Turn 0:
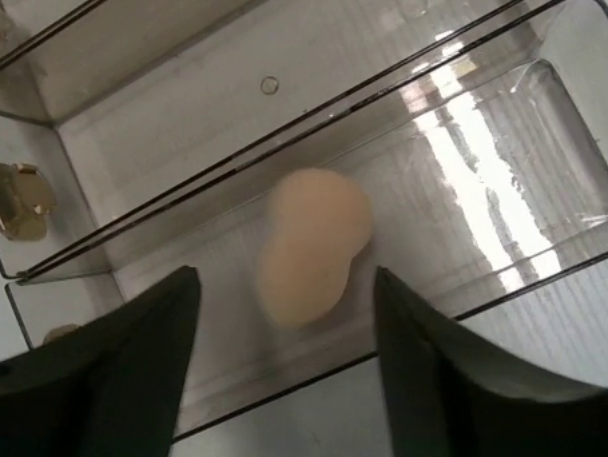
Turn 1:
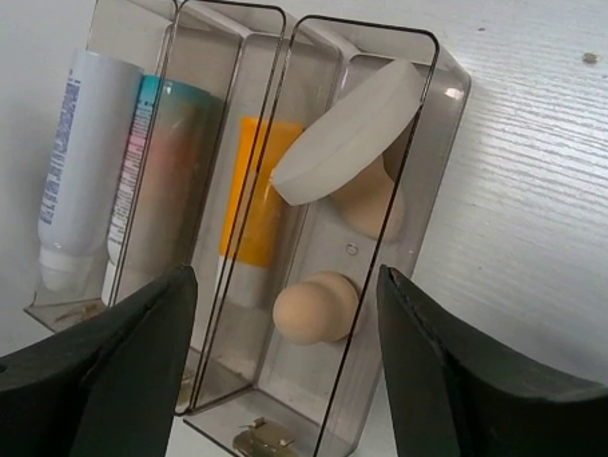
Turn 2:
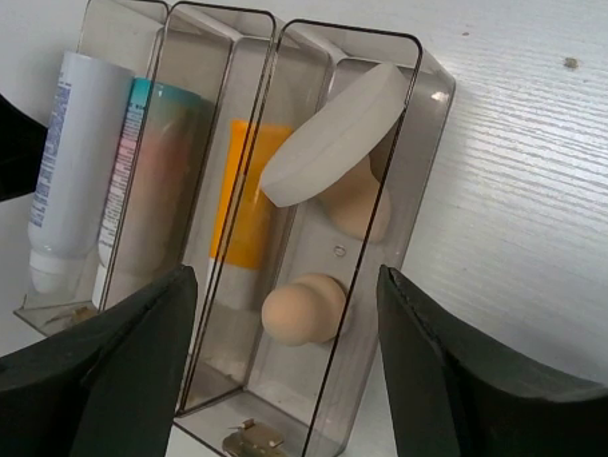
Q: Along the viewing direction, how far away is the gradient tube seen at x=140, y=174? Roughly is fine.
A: 32 centimeters
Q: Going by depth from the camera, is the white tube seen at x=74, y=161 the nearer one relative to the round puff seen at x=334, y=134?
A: No
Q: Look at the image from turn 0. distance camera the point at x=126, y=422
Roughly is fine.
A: 9 centimeters
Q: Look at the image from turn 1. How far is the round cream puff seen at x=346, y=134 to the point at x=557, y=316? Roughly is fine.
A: 14 centimeters
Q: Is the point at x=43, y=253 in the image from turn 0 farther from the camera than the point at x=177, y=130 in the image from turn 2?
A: No
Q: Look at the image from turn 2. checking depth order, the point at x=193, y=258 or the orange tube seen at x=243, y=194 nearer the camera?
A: The orange tube seen at x=243, y=194
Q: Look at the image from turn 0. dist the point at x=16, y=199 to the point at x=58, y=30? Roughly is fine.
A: 7 centimeters
